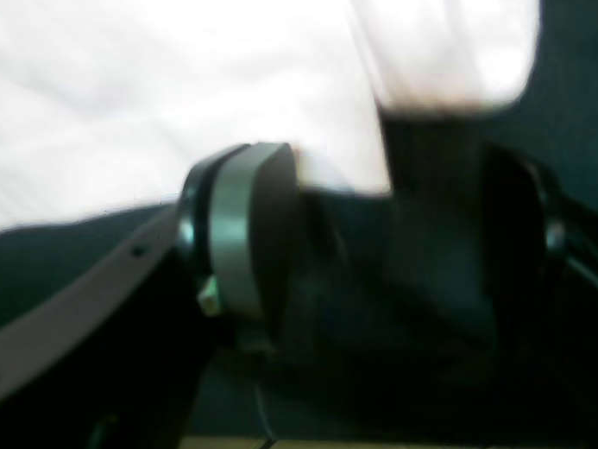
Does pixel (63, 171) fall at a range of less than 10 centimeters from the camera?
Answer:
No.
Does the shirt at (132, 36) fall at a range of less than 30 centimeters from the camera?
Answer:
Yes.
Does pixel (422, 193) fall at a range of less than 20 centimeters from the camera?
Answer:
Yes.
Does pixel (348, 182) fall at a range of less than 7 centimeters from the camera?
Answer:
No.
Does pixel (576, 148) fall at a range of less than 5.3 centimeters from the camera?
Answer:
No.
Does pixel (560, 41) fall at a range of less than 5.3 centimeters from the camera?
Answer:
No.
